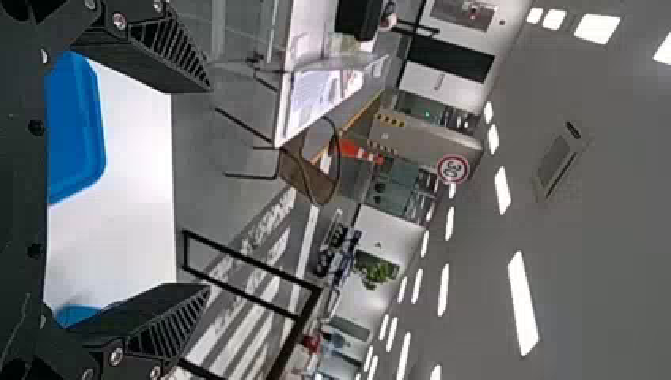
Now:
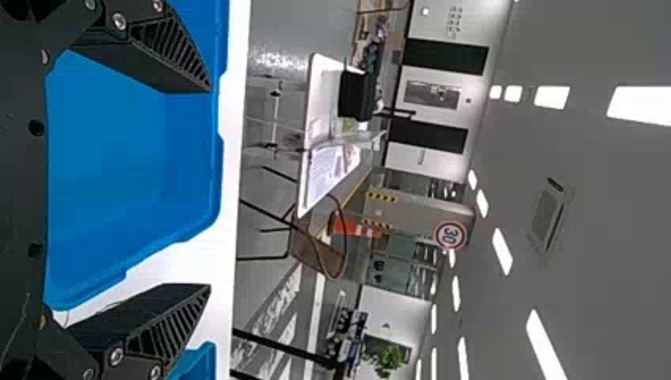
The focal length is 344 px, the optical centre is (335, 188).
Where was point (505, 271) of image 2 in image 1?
[501, 211]
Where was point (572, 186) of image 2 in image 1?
[590, 134]
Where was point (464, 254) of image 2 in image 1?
[464, 188]
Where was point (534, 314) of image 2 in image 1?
[518, 255]
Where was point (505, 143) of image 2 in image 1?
[531, 76]
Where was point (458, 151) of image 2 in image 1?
[479, 79]
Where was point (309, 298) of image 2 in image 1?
[304, 214]
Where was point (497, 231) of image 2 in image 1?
[502, 170]
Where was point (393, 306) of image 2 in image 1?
[388, 227]
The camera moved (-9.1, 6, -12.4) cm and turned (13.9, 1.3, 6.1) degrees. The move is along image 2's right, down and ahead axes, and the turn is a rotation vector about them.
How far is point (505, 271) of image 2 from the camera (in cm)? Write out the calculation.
Same point in image 1: (501, 211)
Lens distortion: small
Without the rotation = (501, 211) rotated by (-13.9, -1.3, -6.1) degrees = (504, 279)
Disparity in y = 279 - 271 = 8 px, too small to triangulate
Depth by eye ~ 504.9 cm
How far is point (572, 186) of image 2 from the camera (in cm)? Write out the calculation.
Same point in image 1: (590, 134)
Lens distortion: small
Without the rotation = (590, 134) rotated by (-13.9, -1.3, -6.1) degrees = (571, 192)
Disparity in y = 192 - 186 = 6 px, too small to triangulate
Depth by eye ~ 361.5 cm
